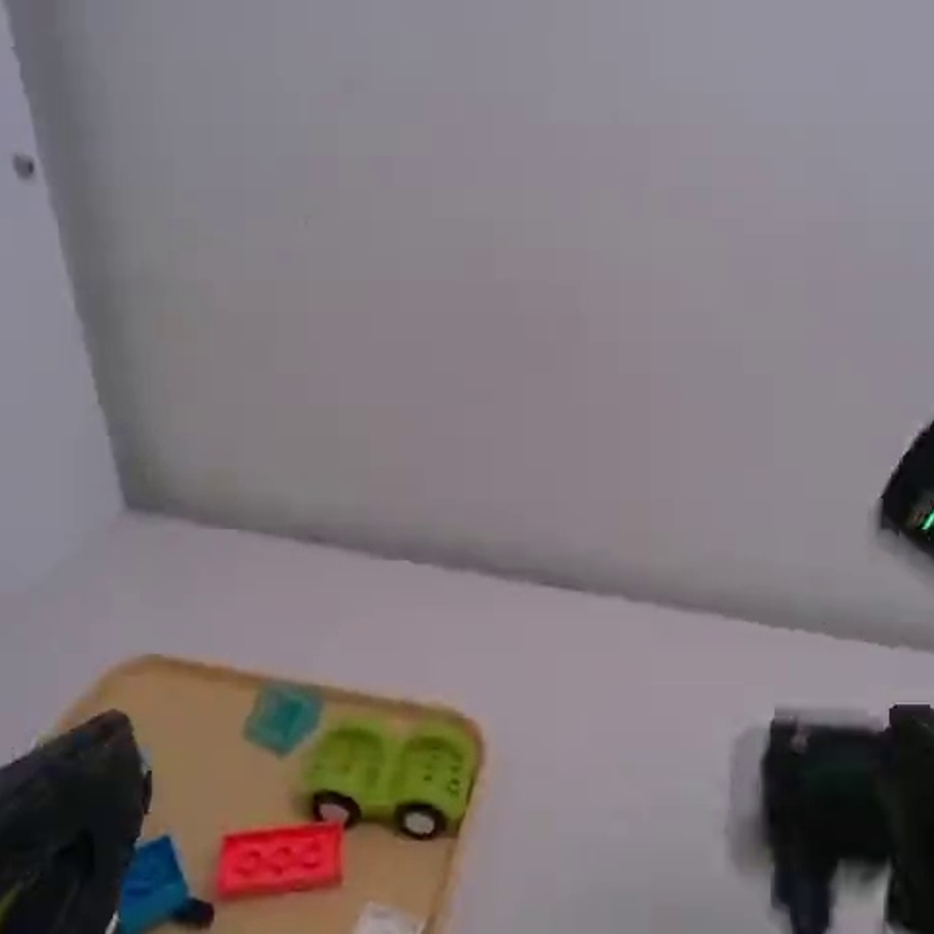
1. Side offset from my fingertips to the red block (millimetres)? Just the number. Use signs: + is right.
-122
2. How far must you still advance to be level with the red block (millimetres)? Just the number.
199
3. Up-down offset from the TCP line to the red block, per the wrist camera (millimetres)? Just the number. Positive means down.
287
